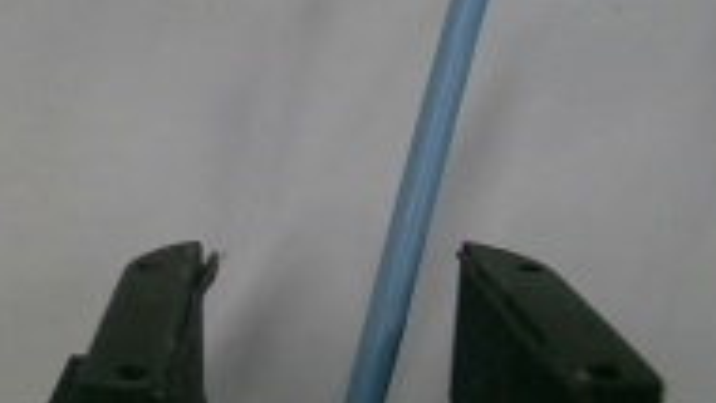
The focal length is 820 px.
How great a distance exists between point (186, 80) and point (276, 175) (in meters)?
0.02

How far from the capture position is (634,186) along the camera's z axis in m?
0.14

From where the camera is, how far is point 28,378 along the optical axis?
0.388ft

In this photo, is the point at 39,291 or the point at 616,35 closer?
the point at 39,291

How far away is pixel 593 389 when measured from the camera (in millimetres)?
72

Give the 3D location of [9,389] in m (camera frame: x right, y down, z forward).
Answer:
(-0.053, 0.029, 0.117)

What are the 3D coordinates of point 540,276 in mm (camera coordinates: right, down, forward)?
(19, 8, 92)

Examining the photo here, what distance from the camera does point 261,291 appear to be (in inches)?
5.00

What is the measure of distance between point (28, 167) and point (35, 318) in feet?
0.08

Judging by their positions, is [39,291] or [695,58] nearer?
[39,291]

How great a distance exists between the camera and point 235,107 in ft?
0.45

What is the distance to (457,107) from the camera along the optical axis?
5.56 inches

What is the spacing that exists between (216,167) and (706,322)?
0.08m

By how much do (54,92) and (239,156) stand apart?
34 millimetres

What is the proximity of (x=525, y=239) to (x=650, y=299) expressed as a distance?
0.068 ft

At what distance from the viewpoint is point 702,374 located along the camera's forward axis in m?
0.13

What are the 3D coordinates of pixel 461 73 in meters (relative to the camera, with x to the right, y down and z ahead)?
(0.017, -0.021, 0.143)

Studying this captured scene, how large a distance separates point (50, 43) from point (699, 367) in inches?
4.61

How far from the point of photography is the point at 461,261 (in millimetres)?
99

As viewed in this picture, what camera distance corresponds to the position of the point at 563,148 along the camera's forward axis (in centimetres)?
14.1

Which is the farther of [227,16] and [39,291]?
[227,16]
